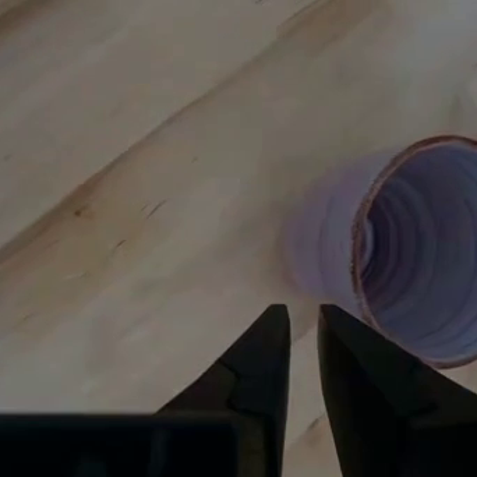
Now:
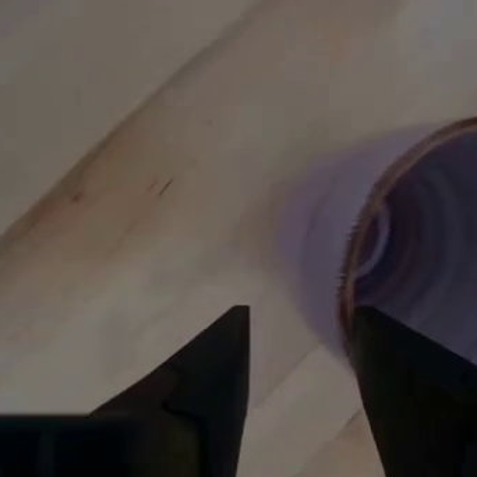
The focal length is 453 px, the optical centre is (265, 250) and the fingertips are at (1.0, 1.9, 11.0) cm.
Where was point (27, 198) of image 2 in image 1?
[36, 210]
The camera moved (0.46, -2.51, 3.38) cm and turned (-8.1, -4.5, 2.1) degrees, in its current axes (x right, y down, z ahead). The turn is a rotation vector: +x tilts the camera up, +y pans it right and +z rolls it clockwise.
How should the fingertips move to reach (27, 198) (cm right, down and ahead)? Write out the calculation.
In image 1: (36, 210)
Lens distortion: small
Corrected for the turn = (36, 210) rotated by (8.1, 4.5, -2.1) degrees = (72, 155)
Parallax in x = 72 - 27 = 45 px
Pixels from centre = 72 - 265 = -193 px
Depth = (focal length * move right - pixels from centre * move ahead) / parallax = (453 * 0.46 - (-193) * 3.38) / 45 = (208.38 - (-652.34)) / 45 = 860.72 / 45 = 19.1 cm
Right of the camera = (x - centre x) * depth / focal length = (27 - 265) * 19.1 / 453 = -10.0 cm
Down from the camera = (y - centre y) * depth / focal length = (198 - 250) * 19.1 / 453 = -2.2 cm
Offset = (right, down, depth) - fingertips = (-10.0, -2.2, 19.1) - (1.0, 1.9, 11.0) = (-11.0, -4.1, 8.1) cm
Between the fingers? no
